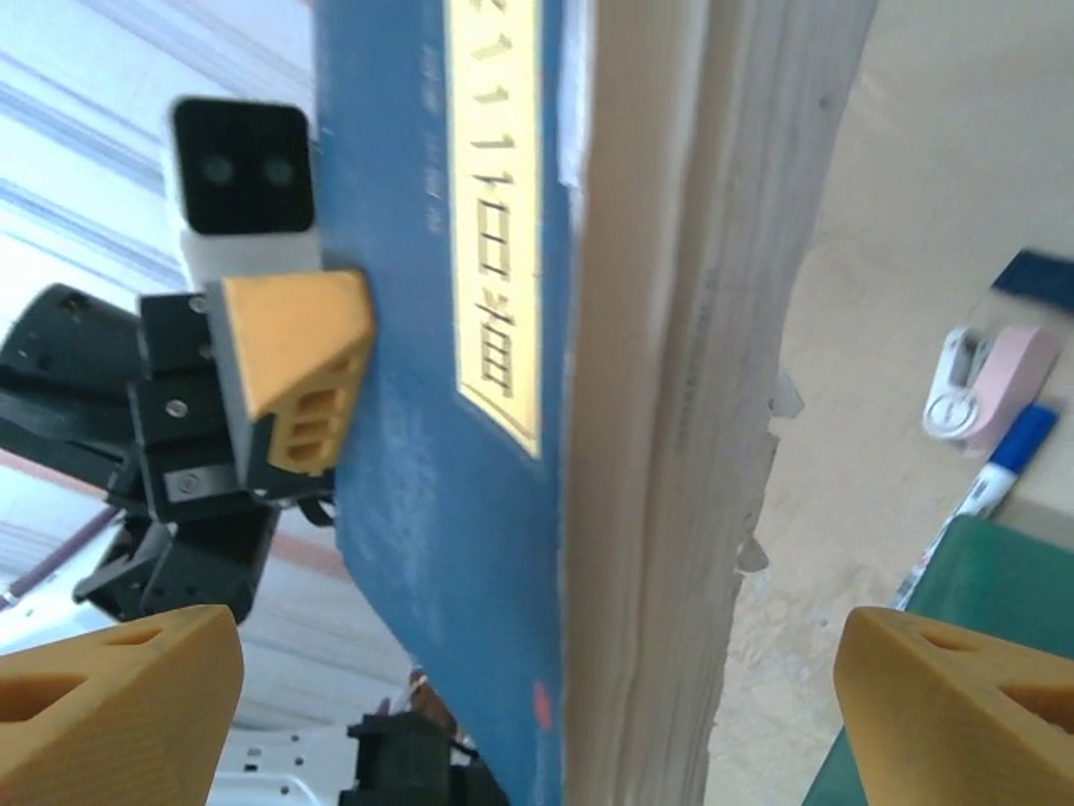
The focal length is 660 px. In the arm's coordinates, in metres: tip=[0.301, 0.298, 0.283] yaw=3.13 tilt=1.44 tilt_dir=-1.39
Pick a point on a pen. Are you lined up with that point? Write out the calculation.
Pen: at (1007, 479)
Spot straight below the gripper: (537, 637)
Error right in the image ≈ 0.011 m
Error up in the image ≈ 0.162 m
Image right, in the arm's axes = (cos(yaw), sin(yaw)) = (cos(3.13), sin(3.13)) = (-1.000, 0.012)
Image up, in the arm's axes = (-sin(yaw), cos(yaw)) = (-0.012, -1.000)
Move = error right · image right + error up · image up = 0.011 · (-1.000, 0.012) + 0.162 · (-0.012, -1.000) = (-0.013, -0.162) m
New position = tip + move = (0.301, 0.298) + (-0.013, -0.162) = (0.288, 0.136) m
Distance to move = √((-0.013)² + (-0.162)²) = 0.163 m
Lined up (within 0.02 m)? 0.163 ≥ 0.02, so no
